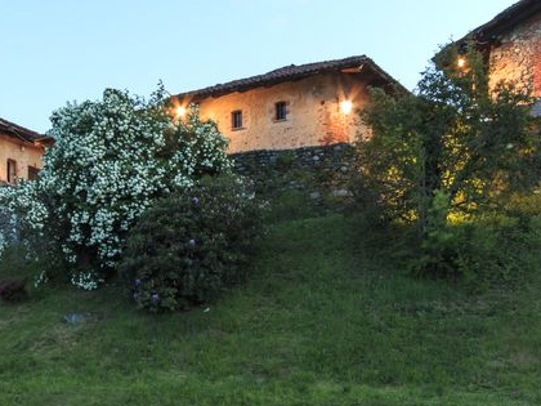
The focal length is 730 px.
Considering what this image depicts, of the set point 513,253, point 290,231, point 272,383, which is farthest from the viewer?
point 290,231

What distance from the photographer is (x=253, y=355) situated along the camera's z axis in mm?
13706

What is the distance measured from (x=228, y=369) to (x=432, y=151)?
22.9 ft

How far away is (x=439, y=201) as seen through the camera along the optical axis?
15.7 meters

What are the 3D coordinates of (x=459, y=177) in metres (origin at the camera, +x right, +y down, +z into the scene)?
(4.06, -0.55, 16.46)

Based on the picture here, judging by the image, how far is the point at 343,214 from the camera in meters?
19.5

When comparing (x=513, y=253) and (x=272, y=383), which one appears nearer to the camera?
(x=272, y=383)

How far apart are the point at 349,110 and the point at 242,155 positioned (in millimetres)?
7821

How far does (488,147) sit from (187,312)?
24.8 feet

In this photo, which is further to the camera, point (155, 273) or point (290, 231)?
point (290, 231)

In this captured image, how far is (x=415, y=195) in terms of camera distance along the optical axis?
16.6 meters

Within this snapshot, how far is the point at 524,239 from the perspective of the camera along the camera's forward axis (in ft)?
54.0

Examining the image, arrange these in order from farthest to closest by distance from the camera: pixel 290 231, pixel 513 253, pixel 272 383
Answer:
1. pixel 290 231
2. pixel 513 253
3. pixel 272 383

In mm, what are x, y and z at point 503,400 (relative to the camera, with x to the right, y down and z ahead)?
(3381, 2907, 11108)

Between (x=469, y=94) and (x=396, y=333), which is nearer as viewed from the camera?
(x=396, y=333)

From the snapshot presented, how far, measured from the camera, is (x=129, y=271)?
16460 millimetres

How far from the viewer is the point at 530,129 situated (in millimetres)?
17108

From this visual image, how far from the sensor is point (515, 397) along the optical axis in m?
11.3

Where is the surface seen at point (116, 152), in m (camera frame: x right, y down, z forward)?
(-3.97, -1.28, 18.41)

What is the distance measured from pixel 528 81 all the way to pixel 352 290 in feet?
45.6

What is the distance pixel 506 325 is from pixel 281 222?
792 centimetres

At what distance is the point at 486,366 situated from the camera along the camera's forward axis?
12.4m

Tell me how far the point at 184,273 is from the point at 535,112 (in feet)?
50.2
